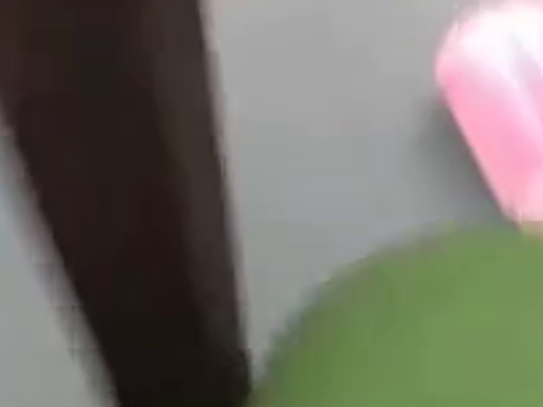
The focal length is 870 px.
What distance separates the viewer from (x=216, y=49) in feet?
0.71

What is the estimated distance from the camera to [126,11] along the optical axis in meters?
0.06

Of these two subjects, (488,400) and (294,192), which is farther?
(294,192)

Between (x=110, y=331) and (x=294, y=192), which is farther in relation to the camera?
(x=294, y=192)

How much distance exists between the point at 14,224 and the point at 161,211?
0.424 ft

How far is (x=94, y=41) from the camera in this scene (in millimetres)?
64

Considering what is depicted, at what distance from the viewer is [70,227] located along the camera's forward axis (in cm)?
7.0

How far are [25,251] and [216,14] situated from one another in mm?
77

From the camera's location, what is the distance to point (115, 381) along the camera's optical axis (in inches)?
2.92

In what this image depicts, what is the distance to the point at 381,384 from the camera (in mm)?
71

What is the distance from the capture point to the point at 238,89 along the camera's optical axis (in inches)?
8.34

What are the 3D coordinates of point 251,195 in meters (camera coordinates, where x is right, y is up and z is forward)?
(-0.004, 0.002, 0.197)

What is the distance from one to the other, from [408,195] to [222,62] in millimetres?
56

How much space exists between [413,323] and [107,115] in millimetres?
30

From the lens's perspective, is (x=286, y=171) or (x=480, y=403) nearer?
(x=480, y=403)

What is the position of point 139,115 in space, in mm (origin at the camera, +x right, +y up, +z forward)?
(-9, 6, 66)

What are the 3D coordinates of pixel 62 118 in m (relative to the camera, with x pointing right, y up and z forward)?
(-0.015, 0.006, 0.067)

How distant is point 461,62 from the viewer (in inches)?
7.49

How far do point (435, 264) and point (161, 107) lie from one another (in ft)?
0.09

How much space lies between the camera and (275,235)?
19.2 cm

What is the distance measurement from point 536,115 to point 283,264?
6.3 cm
